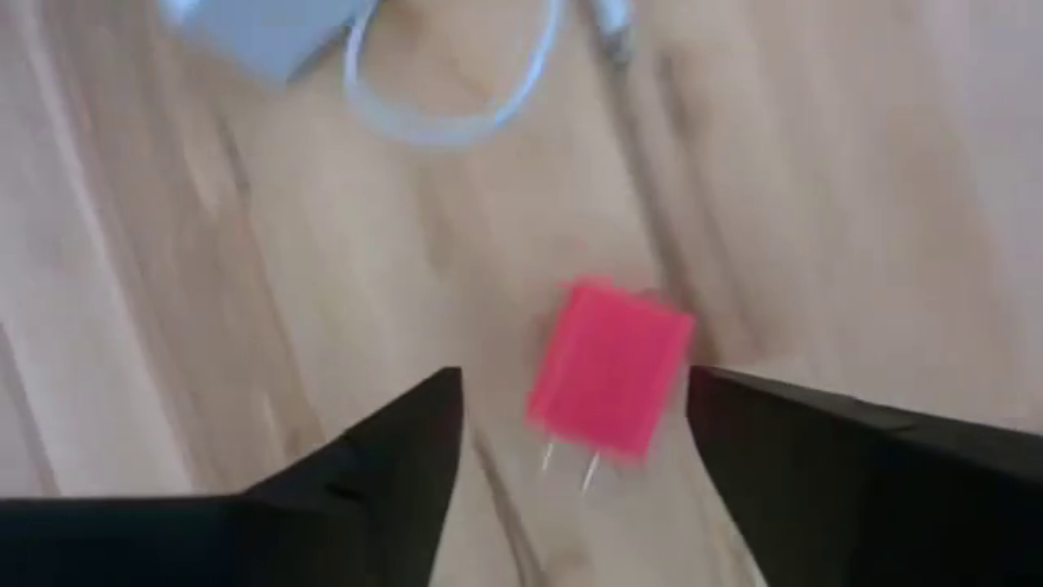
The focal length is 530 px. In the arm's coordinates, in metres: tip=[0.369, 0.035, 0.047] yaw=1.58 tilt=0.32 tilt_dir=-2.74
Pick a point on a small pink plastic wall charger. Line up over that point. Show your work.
Small pink plastic wall charger: pixel (611, 370)
Going straight down, the gripper lands at: (578, 362)
Error right in the picture: about 0.008 m
Error up in the picture: about -0.002 m
Picture right, in the arm's axes = (cos(yaw), sin(yaw)) = (cos(1.58), sin(1.58)) = (-0.009, 1.000)
Picture up, in the arm's axes = (-sin(yaw), cos(yaw)) = (-1.000, -0.009)
Move = error right * picture right + error up * picture up = 0.008 * (-0.009, 1.000) + (-0.002) * (-1.000, -0.009) = (0.002, 0.008) m
Target = tip + move = (0.369, 0.035) + (0.002, 0.008) = (0.371, 0.043) m
Distance to move = sqrt(0.002^2 + 0.008^2) = 0.008 m
Lined up already (within 0.02 m)? 0.008 < 0.02, so yes
